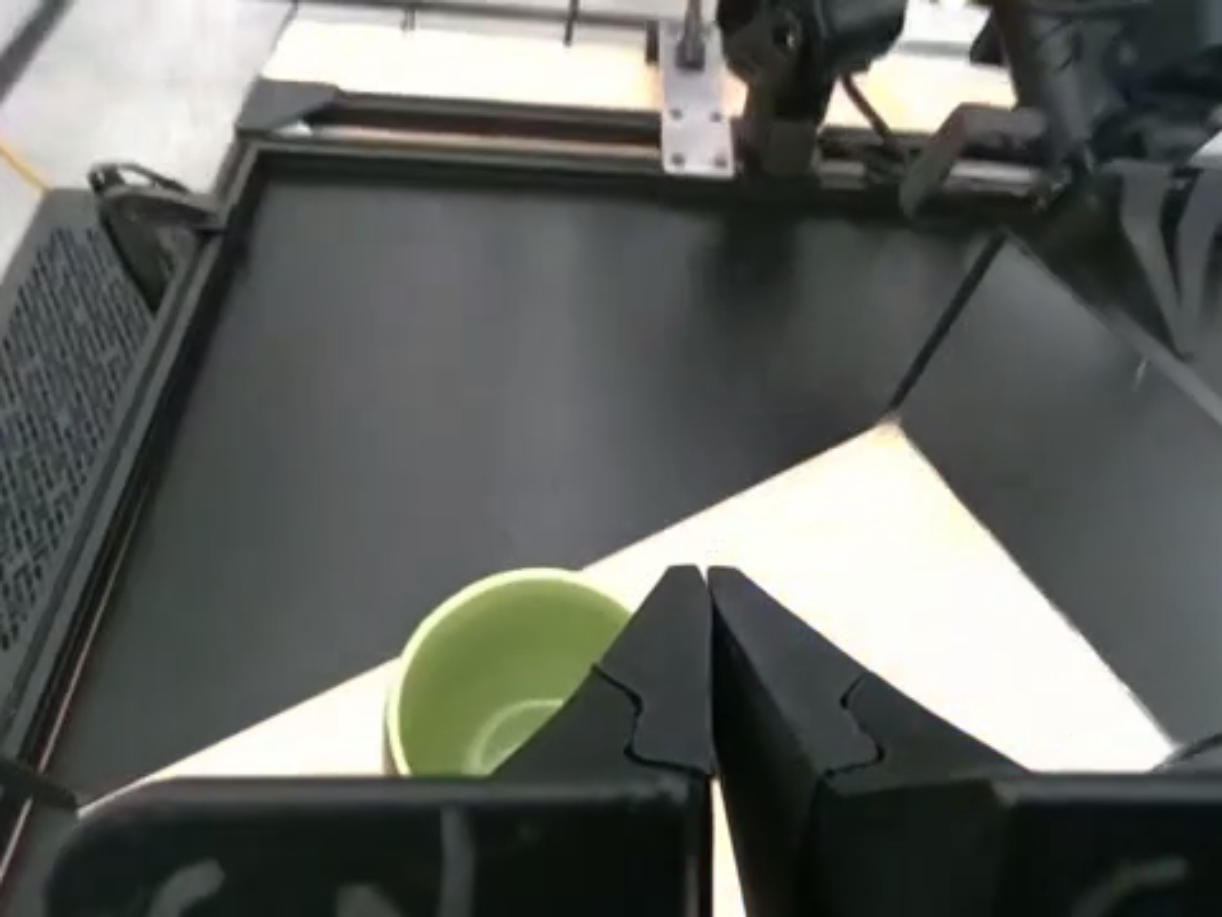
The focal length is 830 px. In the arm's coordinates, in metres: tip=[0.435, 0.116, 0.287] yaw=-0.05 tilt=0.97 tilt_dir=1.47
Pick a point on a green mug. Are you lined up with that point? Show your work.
Green mug: at (497, 683)
Spot straight below the gripper: (608, 911)
Error right in the image ≈ -0.046 m
Error up in the image ≈ 0.061 m
Image right, in the arm's axes = (cos(yaw), sin(yaw)) = (cos(-0.05), sin(-0.05)) = (0.999, -0.050)
Image up, in the arm's axes = (-sin(yaw), cos(yaw)) = (0.050, 0.999)
Move = error right × image right + error up × image up = -0.046 × (0.999, -0.050) + 0.061 × (0.050, 0.999) = (-0.043, 0.063) m
New position = tip + move = (0.435, 0.116) + (-0.043, 0.063) = (0.392, 0.179) m
Distance to move = √((-0.043)² + 0.063²) = 0.076 m
Lined up (within 0.02 m)? 0.076 ≥ 0.02, so no
